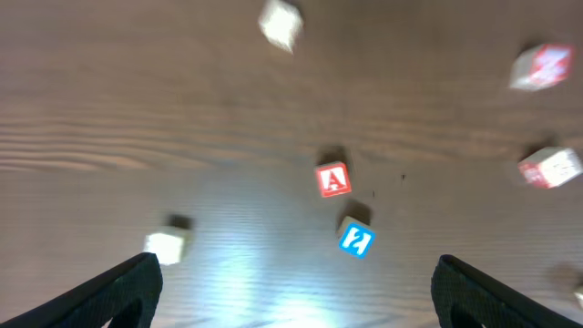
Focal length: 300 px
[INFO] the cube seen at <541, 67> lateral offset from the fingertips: 24.3 centimeters to the right.
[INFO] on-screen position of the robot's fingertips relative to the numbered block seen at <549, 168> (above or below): Below.
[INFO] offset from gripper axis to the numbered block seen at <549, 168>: 25.8 centimeters to the right, then 6.1 centimeters down.
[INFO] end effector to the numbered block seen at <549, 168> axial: 19.4 centimeters.
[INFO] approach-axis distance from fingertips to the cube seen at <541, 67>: 23.0 centimeters.
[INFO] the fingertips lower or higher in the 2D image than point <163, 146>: Lower.
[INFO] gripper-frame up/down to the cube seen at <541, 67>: 3.1 centimeters up.
